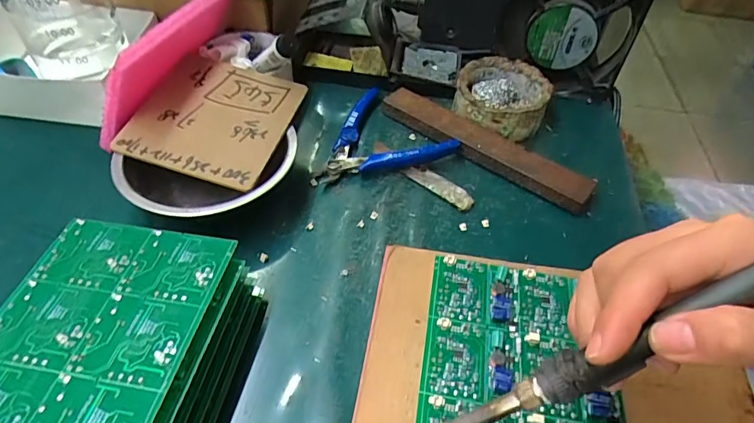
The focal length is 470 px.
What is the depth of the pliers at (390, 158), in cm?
39.9
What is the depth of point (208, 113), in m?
0.362
